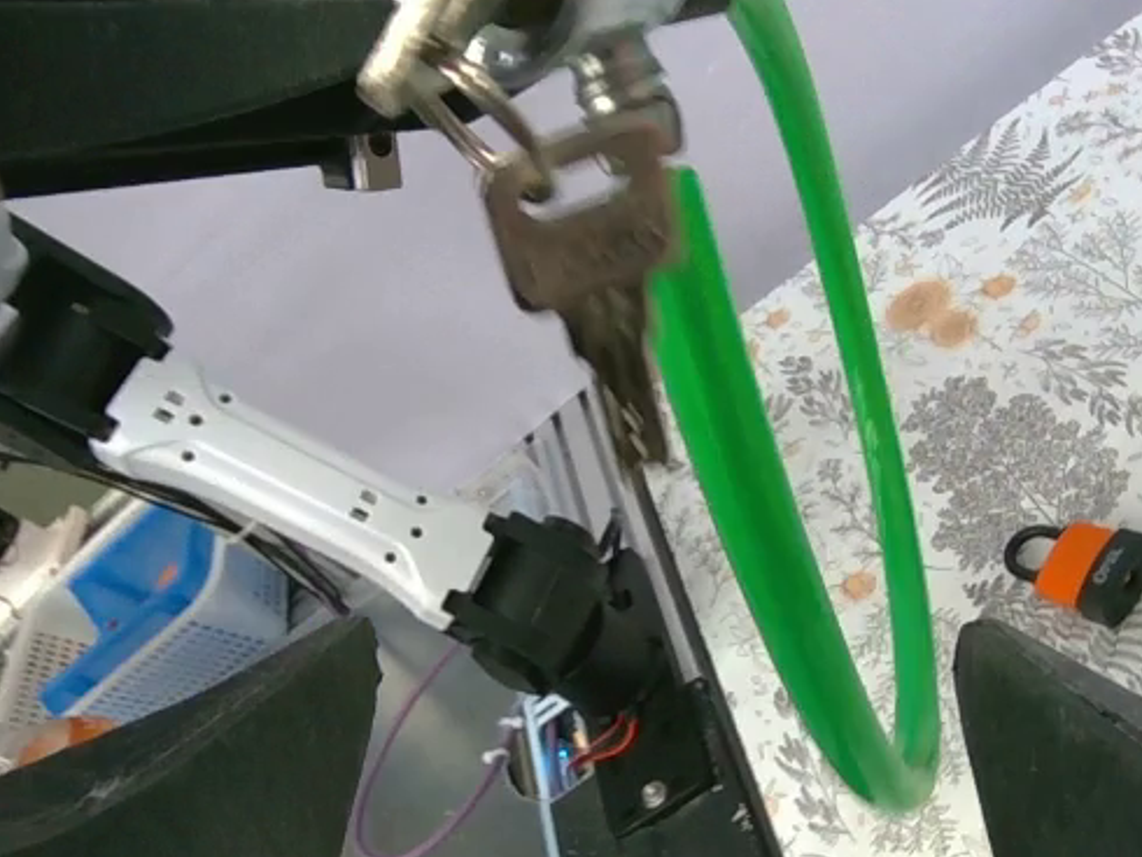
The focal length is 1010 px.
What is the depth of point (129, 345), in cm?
47.5
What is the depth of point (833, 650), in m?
0.156
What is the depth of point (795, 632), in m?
0.153
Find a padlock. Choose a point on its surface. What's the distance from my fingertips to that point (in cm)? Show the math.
Where the fingertips would meet: at (665, 641), depth: about 14.9 cm
Padlock: at (1096, 569), depth: about 46.9 cm
Ahead = object depth - fingertip depth = 46.9 - 14.9 = 32.0 cm
Right of the fingertips: about 19.9 cm
Down from the fingertips: about 0.6 cm
Straight-line distance = sqrt(ahead^2 + right^2 + down^2) = sqrt(32.0^2 + 19.9^2 + 0.6^2) = 37.7 cm
